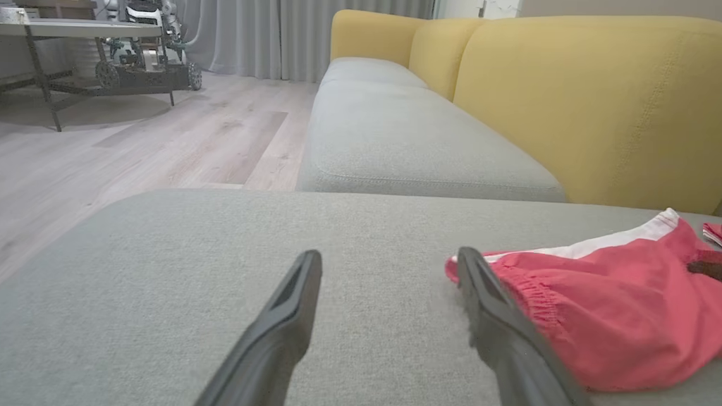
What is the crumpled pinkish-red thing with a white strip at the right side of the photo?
It looks like a piece of clothing with a gathered, elasticated edge.
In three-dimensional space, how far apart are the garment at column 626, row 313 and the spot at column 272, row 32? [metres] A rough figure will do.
4.0
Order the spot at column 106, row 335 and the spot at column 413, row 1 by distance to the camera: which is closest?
spot at column 106, row 335
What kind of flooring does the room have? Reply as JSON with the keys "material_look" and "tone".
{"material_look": "wood planks", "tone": "light"}
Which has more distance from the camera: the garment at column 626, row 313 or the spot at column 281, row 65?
spot at column 281, row 65
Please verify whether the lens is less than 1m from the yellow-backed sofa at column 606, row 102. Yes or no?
yes
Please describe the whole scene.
A gripper with two dark fingers is held over the grey seat of a sofa with a yellow back, where a red and white garment lies crumpled on the right. Behind it, the room has a pale wood-look floor and grey curtains. A table and some wheeled equipment stand in the background on the left.
